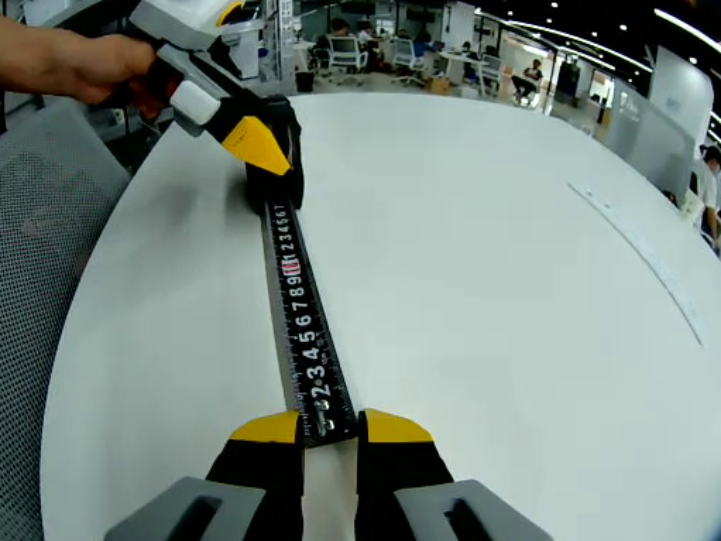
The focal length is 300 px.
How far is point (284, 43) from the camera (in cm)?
79.2
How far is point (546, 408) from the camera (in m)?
0.12
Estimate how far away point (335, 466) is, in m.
0.11
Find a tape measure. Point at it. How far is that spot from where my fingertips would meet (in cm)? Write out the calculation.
Where the fingertips would meet: at (343, 399), depth ≈ 12.5 cm
Tape measure: at (323, 406), depth ≈ 11.1 cm
Ahead = object depth - fingertip depth = 11.1 - 12.5 = -1.4 cm
Right of the fingertips ≈ -0.8 cm
Down from the fingertips ≈ -0.4 cm
Total distance = √(ahead² + right² + down²) = √((-1.4)² + (-0.8)² + (-0.4)²) = 1.7 cm
